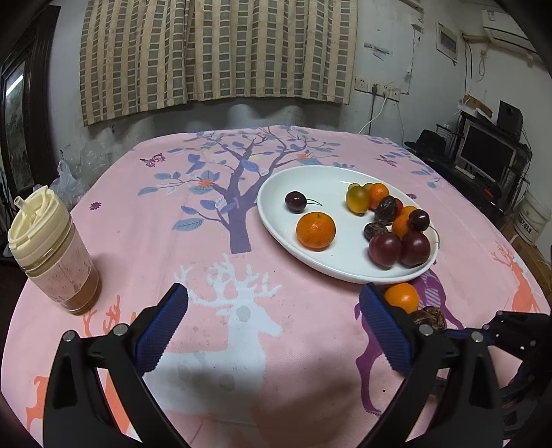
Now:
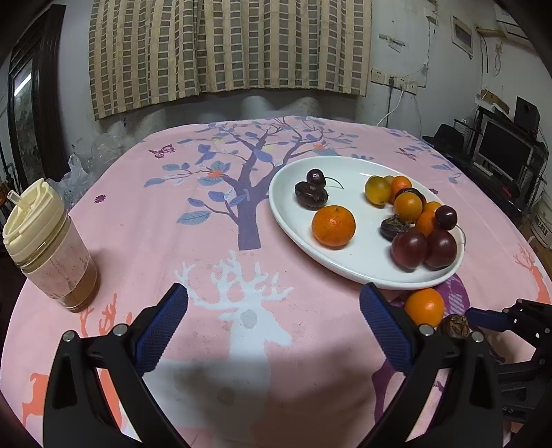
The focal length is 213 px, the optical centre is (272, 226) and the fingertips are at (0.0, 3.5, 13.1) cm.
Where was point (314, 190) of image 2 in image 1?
[298, 199]
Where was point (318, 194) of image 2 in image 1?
[302, 202]
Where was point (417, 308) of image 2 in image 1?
[393, 300]
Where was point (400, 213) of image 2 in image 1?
[381, 218]
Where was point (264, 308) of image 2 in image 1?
[256, 304]
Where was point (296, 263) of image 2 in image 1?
[283, 263]
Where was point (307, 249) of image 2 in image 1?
[293, 251]
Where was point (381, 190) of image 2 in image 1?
[360, 198]
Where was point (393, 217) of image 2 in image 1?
[374, 221]
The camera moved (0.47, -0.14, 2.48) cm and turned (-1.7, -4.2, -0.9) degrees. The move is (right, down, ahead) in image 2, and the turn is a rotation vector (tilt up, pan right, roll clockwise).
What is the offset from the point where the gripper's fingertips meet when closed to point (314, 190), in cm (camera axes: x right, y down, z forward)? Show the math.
Match in image 1: (298, 199)
Lens distortion: small
With the camera's turn undone = (298, 199) rotated by (1.7, 4.2, 0.9) degrees = (315, 193)
Disparity in y = 193 - 190 = 3 px, too small to triangulate
Depth by eye ≈ 25.0 cm
Right of the camera = (x - centre x) · depth / focal length = (314 - 272) · 25.0 / 213 = 4.9 cm
Down from the camera = (y - centre y) · depth / focal length = (190 - 226) · 25.0 / 213 = -4.2 cm
From the fingertips = (right, down, depth) - fingertips = (4.9, -4.2, 25.0) - (0.0, 3.5, 13.1) = (4.9, -7.7, 11.9) cm
Is that point where the fingertips would close? no
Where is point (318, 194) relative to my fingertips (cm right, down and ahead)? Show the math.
Match in image 1: (302, 202)
Lens distortion: small
With the camera's turn undone = (302, 202) rotated by (1.7, 4.2, 0.9) degrees = (319, 196)
Disparity in y = 196 - 194 = 2 px, too small to triangulate
Depth by eye ≈ 25.1 cm
Right of the camera ≈ 5.6 cm
Down from the camera ≈ -3.9 cm
From the fingertips = (right, down, depth) - fingertips = (5.6, -3.9, 25.1) - (0.0, 3.5, 13.1) = (5.6, -7.4, 12.0) cm
Is that point where the fingertips would close? no
